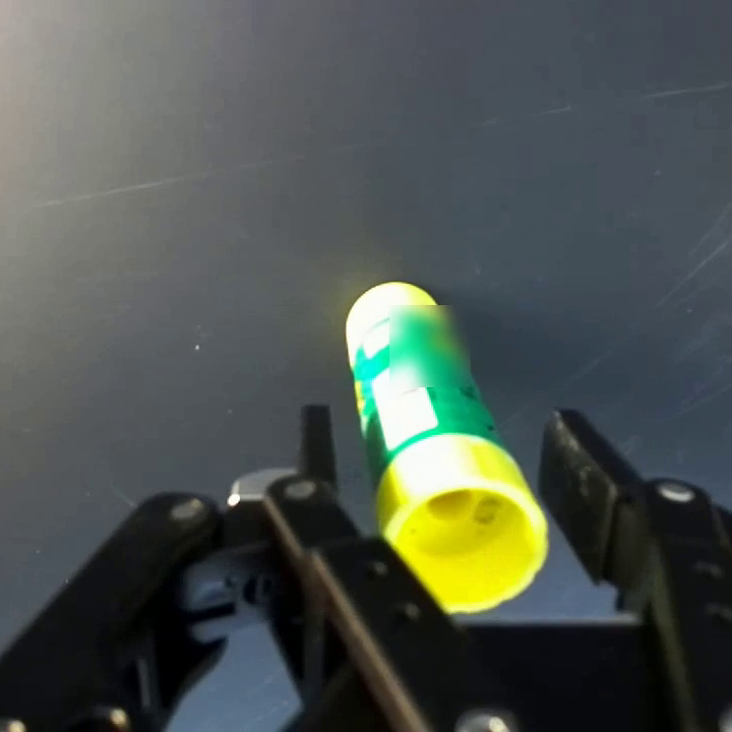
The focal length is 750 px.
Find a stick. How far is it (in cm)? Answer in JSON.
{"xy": [443, 464], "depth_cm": 13.8}
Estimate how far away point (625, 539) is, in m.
0.128
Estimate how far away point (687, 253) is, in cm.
23.1
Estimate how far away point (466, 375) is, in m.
0.177
